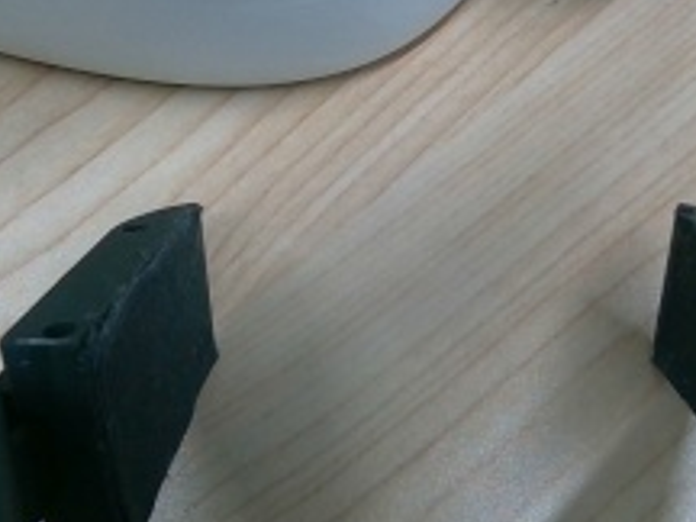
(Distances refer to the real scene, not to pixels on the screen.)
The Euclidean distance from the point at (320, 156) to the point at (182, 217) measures 3.6 cm.
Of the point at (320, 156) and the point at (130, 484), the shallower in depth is the point at (130, 484).
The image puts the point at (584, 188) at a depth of 11.7 cm.
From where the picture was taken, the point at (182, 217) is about 9.1 cm away.
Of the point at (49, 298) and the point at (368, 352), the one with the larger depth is the point at (368, 352).
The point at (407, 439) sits 9.9 cm from the camera.
